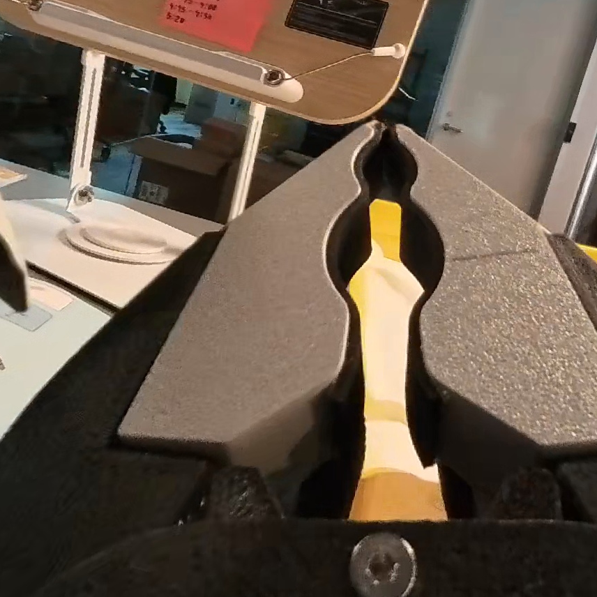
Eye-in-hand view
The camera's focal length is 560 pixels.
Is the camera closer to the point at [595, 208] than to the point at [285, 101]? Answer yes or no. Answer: No.
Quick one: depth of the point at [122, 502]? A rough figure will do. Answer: Roughly 69 mm.
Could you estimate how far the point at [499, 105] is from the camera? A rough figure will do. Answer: Roughly 3737 mm.
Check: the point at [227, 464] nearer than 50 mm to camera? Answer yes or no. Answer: No.
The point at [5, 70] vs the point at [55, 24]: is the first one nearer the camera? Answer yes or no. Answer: No.
